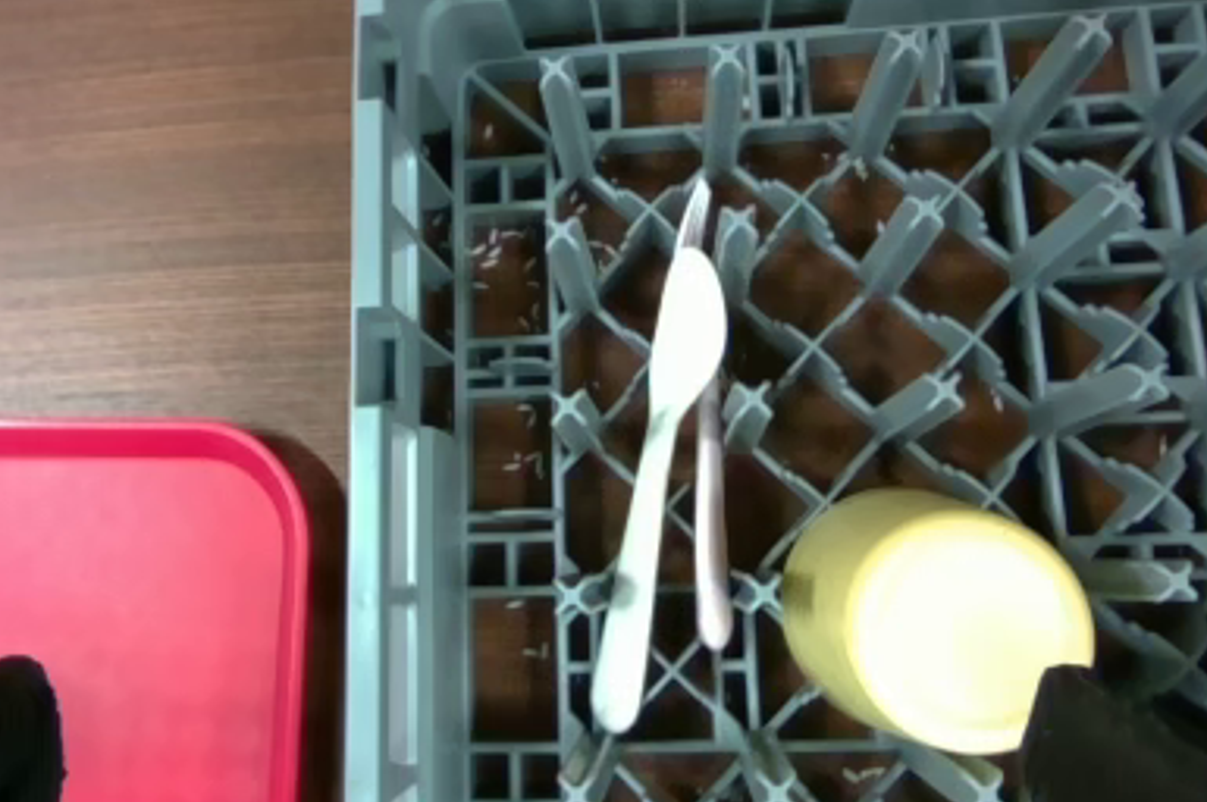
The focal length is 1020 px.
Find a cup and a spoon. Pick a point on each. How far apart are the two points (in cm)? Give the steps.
Cup: pixel (932, 593), depth ≈ 24.1 cm
Spoon: pixel (688, 346), depth ≈ 32.5 cm
Difference in the image plane ≈ 7.4 cm
Depth difference = 32.5 - 24.1 = 8.4 cm
Straight-line distance = sqrt(difference in the image plane^2 + depth difference^2) = sqrt(7.4^2 + 8.4^2) = 11.2 cm
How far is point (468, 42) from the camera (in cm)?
38.0
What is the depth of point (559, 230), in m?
0.340
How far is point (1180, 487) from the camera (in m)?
0.337
